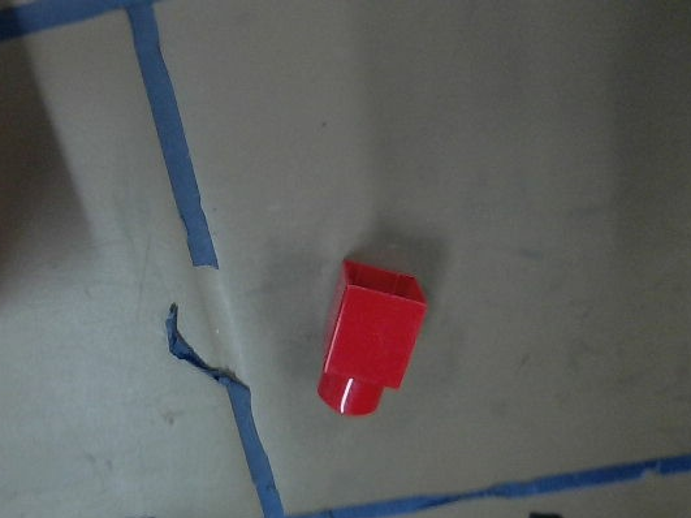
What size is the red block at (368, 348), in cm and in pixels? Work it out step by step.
Real span ≈ 6.0 cm
Edge pixels: (352, 415), (388, 271)
Span in the image = sqrt((388 - 352)^2 + (415 - 271)^2) = 148 px
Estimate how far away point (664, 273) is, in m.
0.247
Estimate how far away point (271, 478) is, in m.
0.288
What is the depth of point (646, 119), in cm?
22.5
